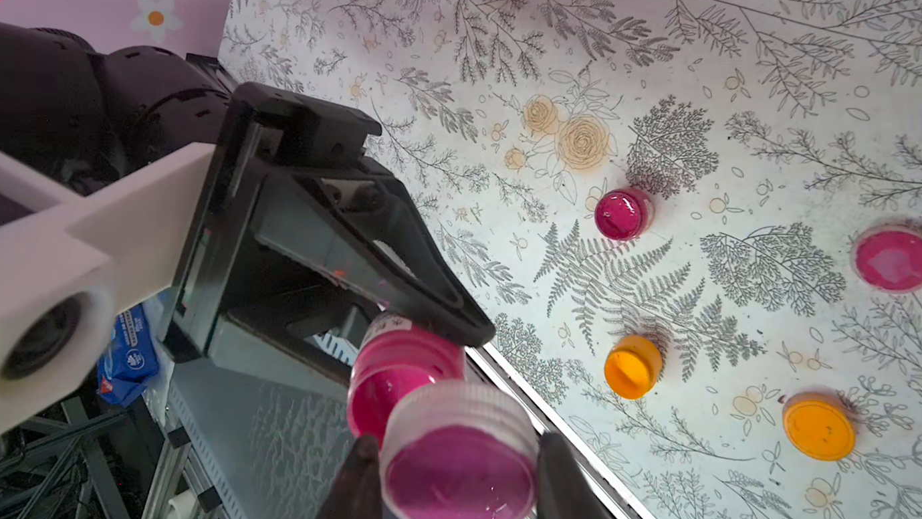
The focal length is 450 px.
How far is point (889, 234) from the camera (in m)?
0.239
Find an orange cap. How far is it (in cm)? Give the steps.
Location: (635, 362)
Endpoints: (614, 390), (653, 343)
Apparent span = √((653 - 614)² + (390 - 343)²) = 61 px
True span ≈ 4.1 cm
Depth = focal length · true span / apparent span = 450 · 4.1 / 61 = 30.2 cm
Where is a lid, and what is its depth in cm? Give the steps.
Location: (461, 445)
Endpoints: (380, 460), (536, 460)
Apparent span = 536 - 380 = 156 px
True span ≈ 3.0 cm
Depth = focal length · true span / apparent span = 450 · 3.0 / 156 = 8.7 cm
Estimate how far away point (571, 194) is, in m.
0.349
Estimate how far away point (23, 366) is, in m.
0.091
